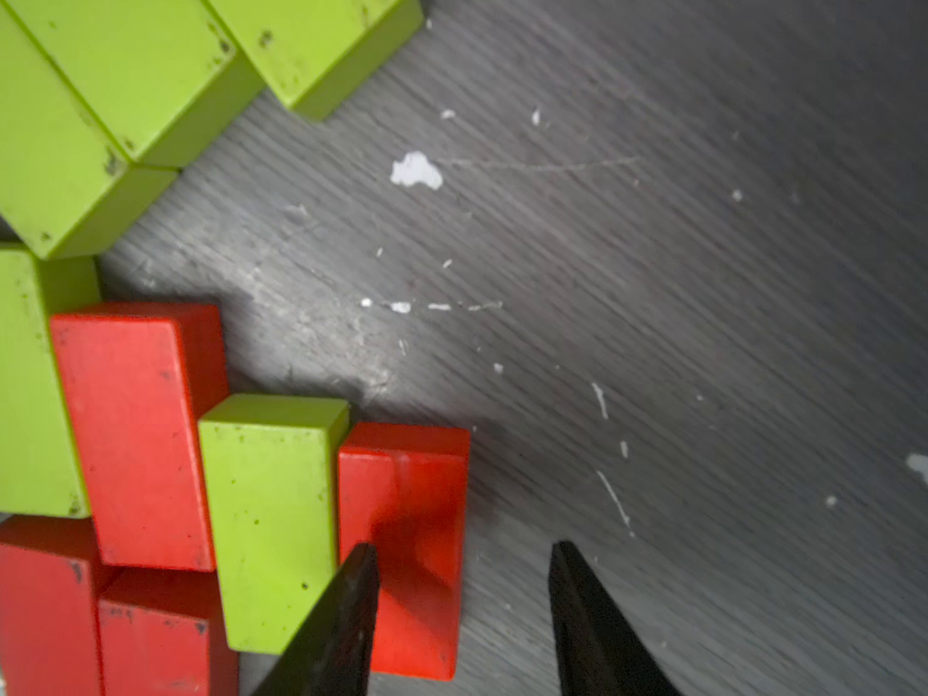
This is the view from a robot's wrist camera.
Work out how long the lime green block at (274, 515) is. around 62 millimetres
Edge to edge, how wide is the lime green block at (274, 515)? around 29 millimetres
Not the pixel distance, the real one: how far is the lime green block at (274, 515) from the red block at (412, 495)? around 32 millimetres
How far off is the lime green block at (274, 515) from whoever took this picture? around 96 millimetres
